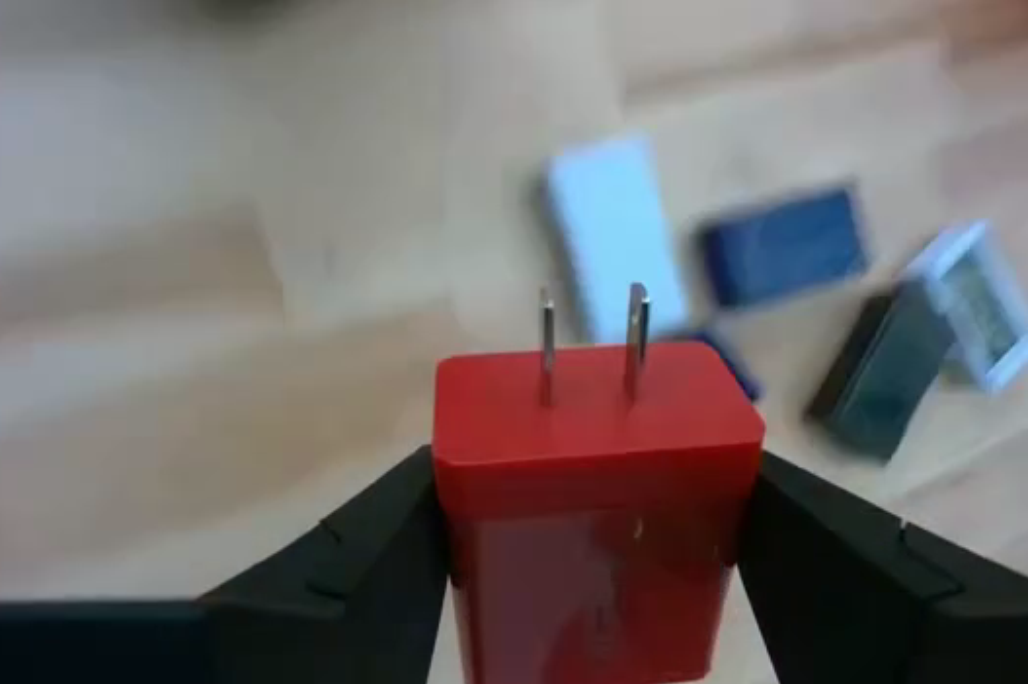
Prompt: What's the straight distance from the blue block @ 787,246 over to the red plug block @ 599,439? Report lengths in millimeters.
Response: 168

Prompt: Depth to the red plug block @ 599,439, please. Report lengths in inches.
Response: 3

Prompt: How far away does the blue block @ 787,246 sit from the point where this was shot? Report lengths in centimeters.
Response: 22

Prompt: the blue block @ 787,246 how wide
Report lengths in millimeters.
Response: 31

